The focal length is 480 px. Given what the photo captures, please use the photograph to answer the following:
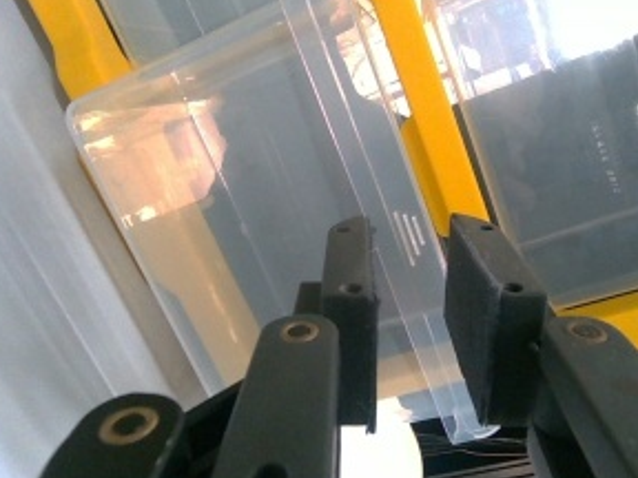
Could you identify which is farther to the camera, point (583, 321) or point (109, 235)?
point (109, 235)

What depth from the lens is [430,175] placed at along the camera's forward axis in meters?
0.15

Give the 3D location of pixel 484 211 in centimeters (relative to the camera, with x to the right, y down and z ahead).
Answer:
(5.2, -0.9, 14.7)

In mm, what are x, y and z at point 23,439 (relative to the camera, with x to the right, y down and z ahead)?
(-71, 49, 123)

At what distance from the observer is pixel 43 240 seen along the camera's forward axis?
146 millimetres

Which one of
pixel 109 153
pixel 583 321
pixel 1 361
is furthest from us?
pixel 109 153

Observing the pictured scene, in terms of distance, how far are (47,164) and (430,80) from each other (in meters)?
0.12

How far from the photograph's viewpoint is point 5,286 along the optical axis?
132 mm

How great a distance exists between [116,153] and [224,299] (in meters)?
0.06

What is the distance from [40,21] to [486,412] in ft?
0.56

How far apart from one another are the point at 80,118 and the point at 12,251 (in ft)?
0.14

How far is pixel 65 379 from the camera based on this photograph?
0.454ft

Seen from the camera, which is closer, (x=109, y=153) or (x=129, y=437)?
(x=129, y=437)

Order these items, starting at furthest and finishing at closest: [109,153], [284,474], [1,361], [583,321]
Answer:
[109,153], [1,361], [583,321], [284,474]

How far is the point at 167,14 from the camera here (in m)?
0.16

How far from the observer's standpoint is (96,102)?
13.8cm

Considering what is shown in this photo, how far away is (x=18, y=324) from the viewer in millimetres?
132

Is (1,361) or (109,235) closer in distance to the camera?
(1,361)

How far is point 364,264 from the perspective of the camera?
0.284ft

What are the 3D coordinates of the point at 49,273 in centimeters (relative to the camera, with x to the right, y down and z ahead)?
(-7.6, 1.0, 14.4)

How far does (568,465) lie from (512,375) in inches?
0.62

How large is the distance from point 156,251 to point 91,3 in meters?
0.08

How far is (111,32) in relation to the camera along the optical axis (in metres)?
0.16
